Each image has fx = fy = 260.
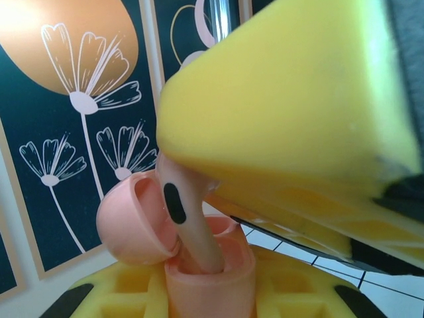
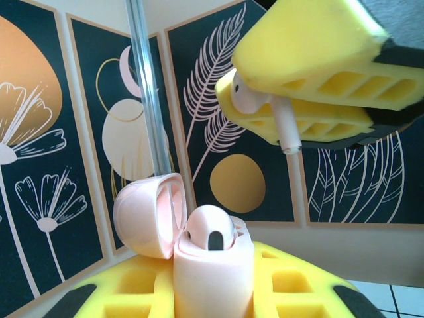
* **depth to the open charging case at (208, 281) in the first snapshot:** 5.5 centimeters
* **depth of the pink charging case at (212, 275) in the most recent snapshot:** 5.6 centimeters
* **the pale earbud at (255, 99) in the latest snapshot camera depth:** 8.2 centimeters
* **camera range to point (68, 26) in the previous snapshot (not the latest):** 48.6 centimeters
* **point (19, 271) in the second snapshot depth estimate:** 50.1 centimeters
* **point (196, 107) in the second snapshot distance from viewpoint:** 80.5 centimeters
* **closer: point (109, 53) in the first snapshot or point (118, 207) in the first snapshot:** point (118, 207) in the first snapshot
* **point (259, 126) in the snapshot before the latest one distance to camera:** 3.8 centimeters
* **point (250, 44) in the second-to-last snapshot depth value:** 3.9 centimeters
